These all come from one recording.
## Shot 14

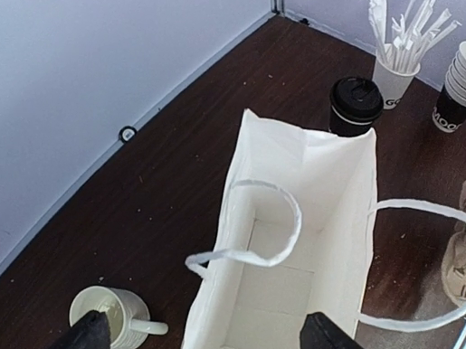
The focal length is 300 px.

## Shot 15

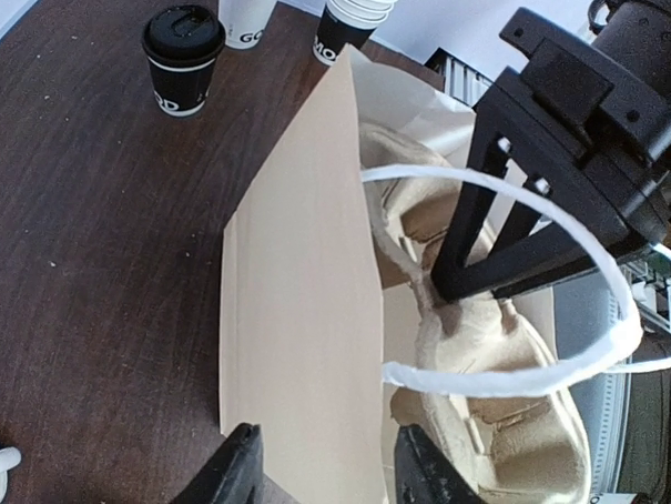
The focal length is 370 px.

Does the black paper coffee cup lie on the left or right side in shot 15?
left
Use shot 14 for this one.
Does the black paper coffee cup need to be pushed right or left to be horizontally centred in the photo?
left
